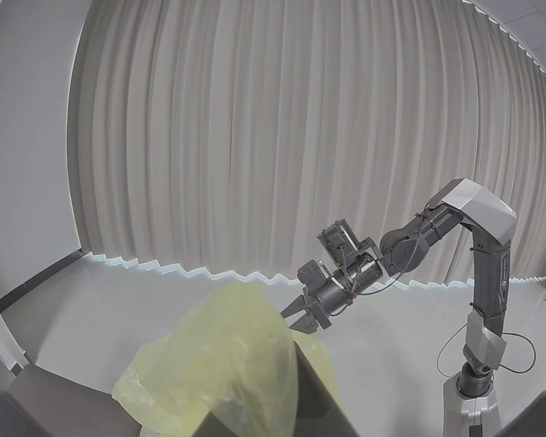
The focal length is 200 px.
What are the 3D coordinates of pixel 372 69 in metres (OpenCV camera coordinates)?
(0.623, -0.955, 1.019)

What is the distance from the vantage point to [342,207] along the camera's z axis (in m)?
1.31

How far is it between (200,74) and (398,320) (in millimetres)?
2101

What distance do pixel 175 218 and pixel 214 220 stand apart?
12.40 inches

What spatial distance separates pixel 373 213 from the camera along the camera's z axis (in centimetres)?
128.8

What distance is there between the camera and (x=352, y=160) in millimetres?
1220

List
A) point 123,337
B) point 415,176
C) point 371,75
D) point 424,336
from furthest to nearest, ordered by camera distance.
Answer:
1. point 415,176
2. point 371,75
3. point 424,336
4. point 123,337

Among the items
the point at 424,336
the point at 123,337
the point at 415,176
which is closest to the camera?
the point at 123,337

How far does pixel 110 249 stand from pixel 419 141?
8.358 ft

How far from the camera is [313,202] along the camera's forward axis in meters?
1.32

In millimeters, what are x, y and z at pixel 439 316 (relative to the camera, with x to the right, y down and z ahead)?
(1193, 666, 1045)

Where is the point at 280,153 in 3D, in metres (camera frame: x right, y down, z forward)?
(0.050, -0.414, 1.232)

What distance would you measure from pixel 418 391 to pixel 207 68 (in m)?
2.16

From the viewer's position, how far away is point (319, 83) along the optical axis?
110.4cm

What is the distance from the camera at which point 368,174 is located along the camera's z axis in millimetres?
1221

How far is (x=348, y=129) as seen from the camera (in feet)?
3.81

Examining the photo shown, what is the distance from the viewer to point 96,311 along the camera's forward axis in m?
0.89

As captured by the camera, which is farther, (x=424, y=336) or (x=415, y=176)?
(x=415, y=176)

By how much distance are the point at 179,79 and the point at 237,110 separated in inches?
18.84

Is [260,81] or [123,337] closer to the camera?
[123,337]

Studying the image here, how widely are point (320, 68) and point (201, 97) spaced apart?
786 millimetres

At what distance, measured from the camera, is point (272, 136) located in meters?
1.21

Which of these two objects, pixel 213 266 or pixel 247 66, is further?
pixel 213 266
